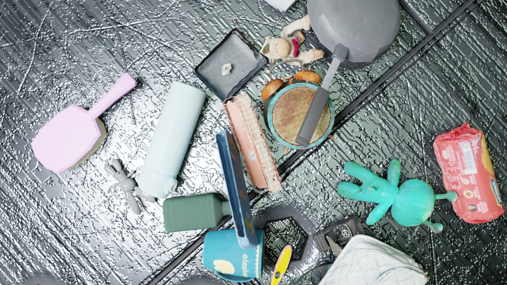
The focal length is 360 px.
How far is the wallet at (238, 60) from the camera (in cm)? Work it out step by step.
Opposite edges: (208, 88), (252, 44)
True span: about 11.5 cm
Apparent span = sqrt((252 - 208)^2 + (88 - 44)^2) = 62 px
Distance = focal length * true span / apparent span = 360 * 11.5 / 62 = 66.8 cm
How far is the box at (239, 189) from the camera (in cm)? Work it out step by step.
Opposite edges: (224, 129), (249, 248)
True span: about 20.8 cm
Apparent span = sqrt((249 - 224)^2 + (248 - 129)^2) = 122 px
Distance = focal length * true span / apparent span = 360 * 20.8 / 122 = 61.4 cm
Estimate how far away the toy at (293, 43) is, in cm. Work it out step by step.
Opposite edges: (259, 51), (310, 26)
True span: about 10.1 cm
Apparent span = sqrt((310 - 259)^2 + (51 - 26)^2) = 57 px
Distance = focal length * true span / apparent span = 360 * 10.1 / 57 = 63.8 cm
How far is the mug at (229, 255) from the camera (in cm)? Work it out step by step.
Opposite edges: (202, 255), (263, 255)
True span: about 11.0 cm
Apparent span = 263 - 202 = 61 px
Distance = focal length * true span / apparent span = 360 * 11.0 / 61 = 64.9 cm
